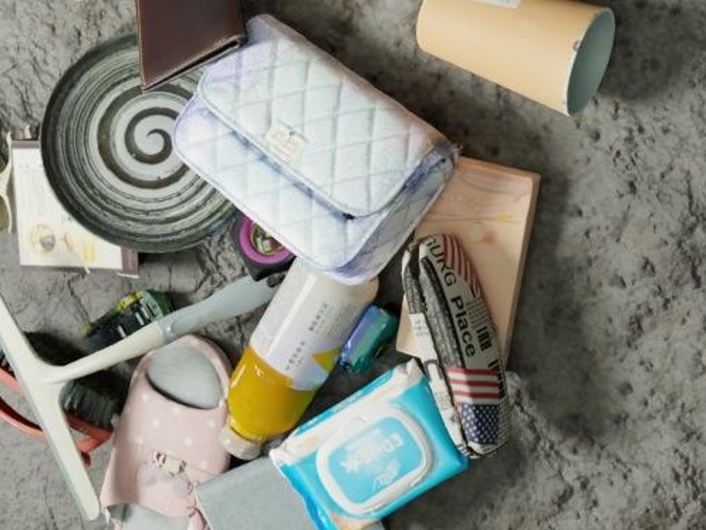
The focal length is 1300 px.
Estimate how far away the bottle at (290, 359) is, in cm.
102.1
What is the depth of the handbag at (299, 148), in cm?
96.3
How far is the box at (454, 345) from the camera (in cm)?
93.8
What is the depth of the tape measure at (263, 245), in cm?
102.9
